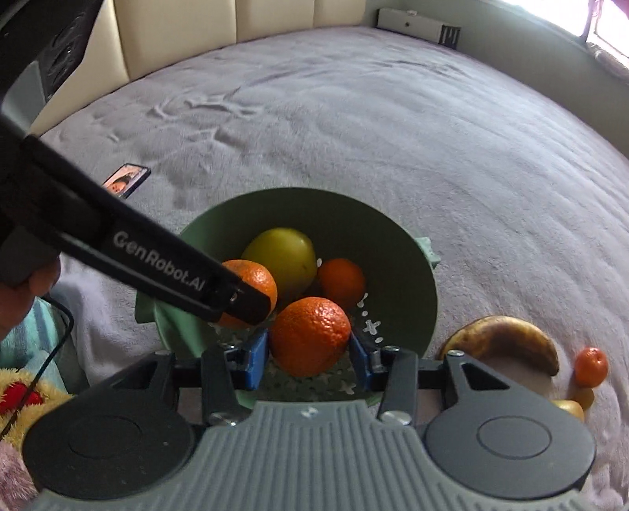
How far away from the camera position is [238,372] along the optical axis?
0.09m

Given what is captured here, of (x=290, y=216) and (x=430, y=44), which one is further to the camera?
(x=430, y=44)

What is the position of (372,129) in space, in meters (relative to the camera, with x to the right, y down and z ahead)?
(0.107, -0.233, 0.462)

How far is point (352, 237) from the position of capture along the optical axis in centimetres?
25.9

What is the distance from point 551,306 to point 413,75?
2.463 feet

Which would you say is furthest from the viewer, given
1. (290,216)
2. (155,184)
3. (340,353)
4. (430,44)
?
(430,44)

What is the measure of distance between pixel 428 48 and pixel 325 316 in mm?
1489

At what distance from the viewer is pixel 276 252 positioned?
0.778 ft

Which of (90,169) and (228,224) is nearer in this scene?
(228,224)

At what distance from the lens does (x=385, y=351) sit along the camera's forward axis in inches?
4.01

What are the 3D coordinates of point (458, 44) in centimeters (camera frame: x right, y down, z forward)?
(107.1, -159.2, 147.8)

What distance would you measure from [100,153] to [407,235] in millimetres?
563

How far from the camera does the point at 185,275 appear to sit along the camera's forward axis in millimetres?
84

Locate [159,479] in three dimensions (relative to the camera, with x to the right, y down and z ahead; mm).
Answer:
(-27, 38, 37)

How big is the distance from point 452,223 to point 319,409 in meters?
0.33

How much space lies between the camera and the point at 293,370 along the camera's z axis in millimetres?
134

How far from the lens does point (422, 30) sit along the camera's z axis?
131.6 cm

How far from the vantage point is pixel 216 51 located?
85.1 centimetres

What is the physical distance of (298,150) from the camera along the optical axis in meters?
0.41

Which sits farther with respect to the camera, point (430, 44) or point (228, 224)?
point (430, 44)

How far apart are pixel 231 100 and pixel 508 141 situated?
1.973ft

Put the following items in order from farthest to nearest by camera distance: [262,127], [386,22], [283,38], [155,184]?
[386,22]
[283,38]
[262,127]
[155,184]

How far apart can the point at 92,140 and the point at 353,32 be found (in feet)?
4.17
